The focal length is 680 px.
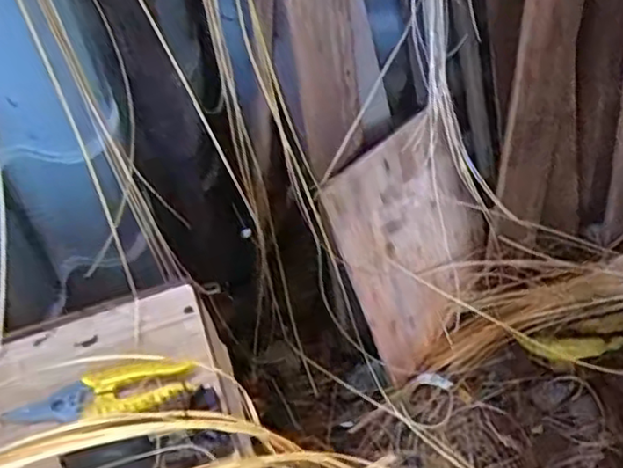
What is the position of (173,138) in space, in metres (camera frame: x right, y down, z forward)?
(-0.195, -0.135, 0.971)

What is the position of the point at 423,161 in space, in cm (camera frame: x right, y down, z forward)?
(20.7, -13.3, 123.1)

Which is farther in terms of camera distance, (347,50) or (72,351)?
(347,50)

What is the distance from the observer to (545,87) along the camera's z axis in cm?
113.2

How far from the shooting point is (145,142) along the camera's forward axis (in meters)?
0.942

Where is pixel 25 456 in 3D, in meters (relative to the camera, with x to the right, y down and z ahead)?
(-0.201, 0.156, 0.489)

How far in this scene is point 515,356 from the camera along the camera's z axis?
135.5 cm

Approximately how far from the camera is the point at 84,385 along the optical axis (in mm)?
584

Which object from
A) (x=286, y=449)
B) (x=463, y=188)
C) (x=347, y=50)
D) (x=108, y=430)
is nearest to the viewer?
(x=108, y=430)

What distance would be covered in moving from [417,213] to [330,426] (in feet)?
1.459

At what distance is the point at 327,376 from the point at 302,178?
1.543 ft

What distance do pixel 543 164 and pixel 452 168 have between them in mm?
172

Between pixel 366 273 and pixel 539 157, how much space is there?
15.47 inches

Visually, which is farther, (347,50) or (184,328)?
(347,50)

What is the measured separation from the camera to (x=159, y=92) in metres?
0.866

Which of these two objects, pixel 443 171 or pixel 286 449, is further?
pixel 443 171

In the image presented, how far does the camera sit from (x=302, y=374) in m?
1.366

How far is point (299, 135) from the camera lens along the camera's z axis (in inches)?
41.85

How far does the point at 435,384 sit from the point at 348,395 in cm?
17.4

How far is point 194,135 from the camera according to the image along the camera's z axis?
98.5 centimetres

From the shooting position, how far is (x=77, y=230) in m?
1.162

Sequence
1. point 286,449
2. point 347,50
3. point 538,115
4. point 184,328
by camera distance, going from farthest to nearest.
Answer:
point 538,115
point 347,50
point 184,328
point 286,449

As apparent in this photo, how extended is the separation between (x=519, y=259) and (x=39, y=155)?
2.978ft
